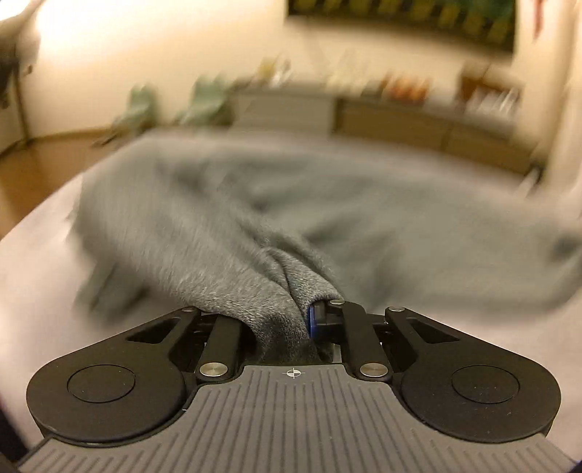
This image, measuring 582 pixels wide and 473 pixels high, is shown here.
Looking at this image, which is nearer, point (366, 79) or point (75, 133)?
point (366, 79)

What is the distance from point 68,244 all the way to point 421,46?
185.5cm

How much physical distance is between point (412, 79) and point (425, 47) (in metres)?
0.242

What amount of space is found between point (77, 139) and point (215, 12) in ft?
7.542

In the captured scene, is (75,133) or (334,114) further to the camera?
(75,133)

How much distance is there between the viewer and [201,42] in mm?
1480

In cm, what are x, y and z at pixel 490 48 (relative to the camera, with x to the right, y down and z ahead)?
(116.7, -113.3, 100.7)

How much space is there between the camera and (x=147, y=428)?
38 mm

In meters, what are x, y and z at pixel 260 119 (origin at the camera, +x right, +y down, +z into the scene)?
(-0.210, -0.675, 1.456)

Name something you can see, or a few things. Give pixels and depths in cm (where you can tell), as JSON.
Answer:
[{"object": "grey knit garment", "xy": [233, 218]}, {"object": "wooden floor", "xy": [22, 171]}, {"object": "low cabinet", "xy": [418, 124], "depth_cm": 121.1}]

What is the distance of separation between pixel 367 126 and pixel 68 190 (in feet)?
4.330

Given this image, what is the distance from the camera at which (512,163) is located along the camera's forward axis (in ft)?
3.759

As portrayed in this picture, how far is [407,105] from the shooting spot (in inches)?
46.71

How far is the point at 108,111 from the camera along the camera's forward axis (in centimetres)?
199.5

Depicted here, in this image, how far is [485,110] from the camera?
3.510ft

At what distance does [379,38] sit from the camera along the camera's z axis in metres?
1.263

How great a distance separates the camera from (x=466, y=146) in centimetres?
119.2
